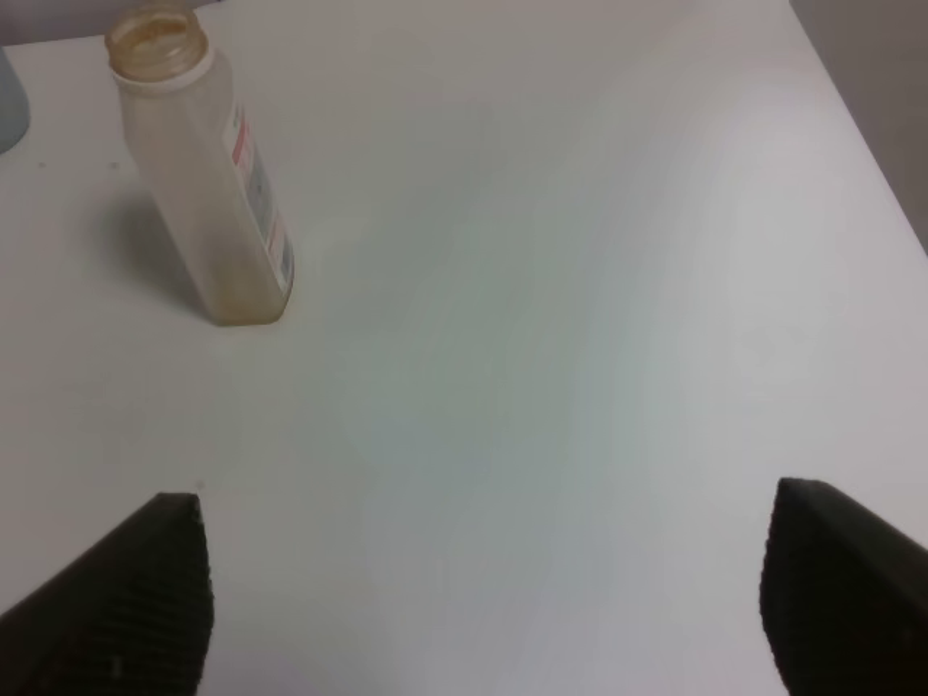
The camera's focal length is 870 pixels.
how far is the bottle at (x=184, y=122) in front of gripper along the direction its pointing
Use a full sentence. The along-axis distance from the fingertips to the bottle at (x=184, y=122) works out to 9.0 inches.
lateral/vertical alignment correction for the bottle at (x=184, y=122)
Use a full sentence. Relative to where the gripper currently aims, the bottle at (x=184, y=122) lies 4.1 inches to the left and 1.2 inches up.
